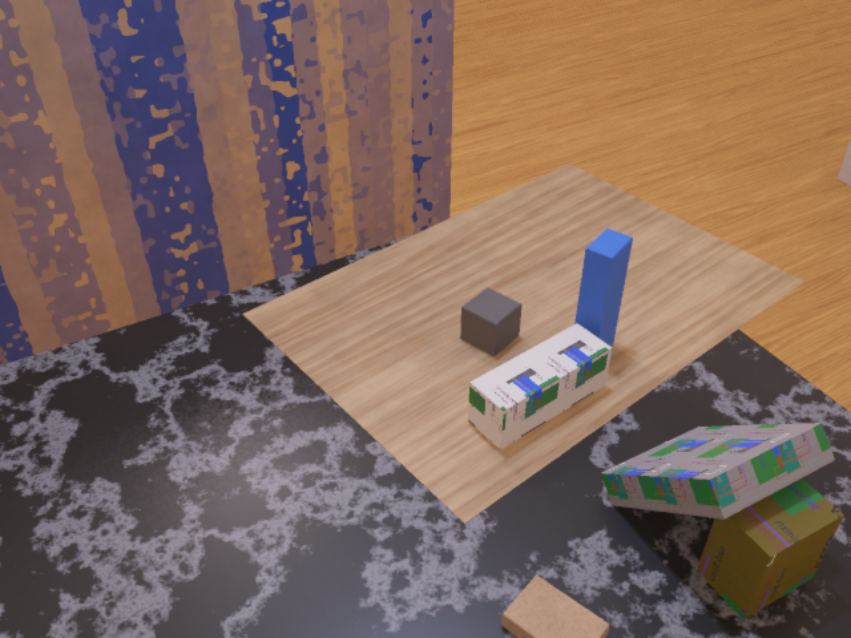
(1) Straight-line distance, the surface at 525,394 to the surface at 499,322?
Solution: 0.115 m
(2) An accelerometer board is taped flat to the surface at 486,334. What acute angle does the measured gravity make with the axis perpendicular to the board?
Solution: 90°
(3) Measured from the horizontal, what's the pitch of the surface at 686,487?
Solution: 90°
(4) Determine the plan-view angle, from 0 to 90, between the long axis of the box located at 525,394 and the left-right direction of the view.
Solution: 37°
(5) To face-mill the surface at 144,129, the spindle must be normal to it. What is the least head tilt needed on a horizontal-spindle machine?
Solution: 0°
